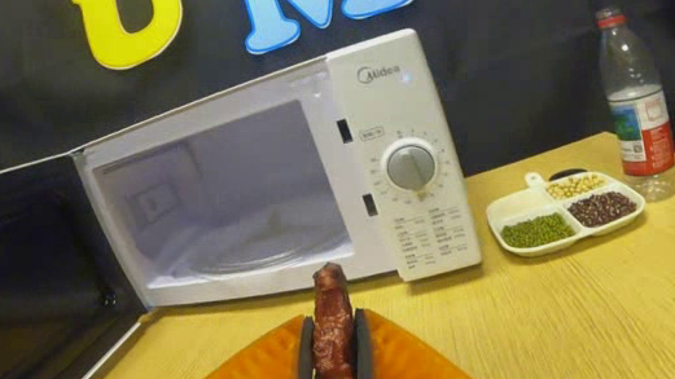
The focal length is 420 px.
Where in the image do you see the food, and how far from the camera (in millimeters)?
(333, 358), 112 millimeters

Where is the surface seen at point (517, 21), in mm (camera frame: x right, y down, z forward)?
(344, -358, 693)

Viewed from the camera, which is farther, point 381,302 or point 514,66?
point 514,66

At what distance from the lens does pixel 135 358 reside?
1.239 ft

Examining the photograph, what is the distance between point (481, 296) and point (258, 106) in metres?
0.267

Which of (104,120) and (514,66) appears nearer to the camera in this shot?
(514,66)

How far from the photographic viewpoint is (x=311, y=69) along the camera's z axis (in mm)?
336

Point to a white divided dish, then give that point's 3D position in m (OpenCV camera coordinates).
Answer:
(566,214), at (0.228, 0.033, 0.381)

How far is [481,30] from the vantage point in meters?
0.710

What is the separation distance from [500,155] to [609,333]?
0.578 metres

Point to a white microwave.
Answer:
(323, 164)

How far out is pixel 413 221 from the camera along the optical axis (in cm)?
35.5

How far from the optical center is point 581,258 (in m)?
0.320

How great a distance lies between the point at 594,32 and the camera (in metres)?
0.666

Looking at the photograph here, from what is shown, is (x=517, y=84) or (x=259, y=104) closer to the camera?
(x=259, y=104)

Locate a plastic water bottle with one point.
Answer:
[638,113]

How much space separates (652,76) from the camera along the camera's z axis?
0.320 metres

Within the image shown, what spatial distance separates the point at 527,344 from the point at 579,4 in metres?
0.756

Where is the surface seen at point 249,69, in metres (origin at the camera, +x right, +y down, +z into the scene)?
(-0.177, -0.273, 0.801)

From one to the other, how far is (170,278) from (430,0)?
0.696m

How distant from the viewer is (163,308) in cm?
48.9
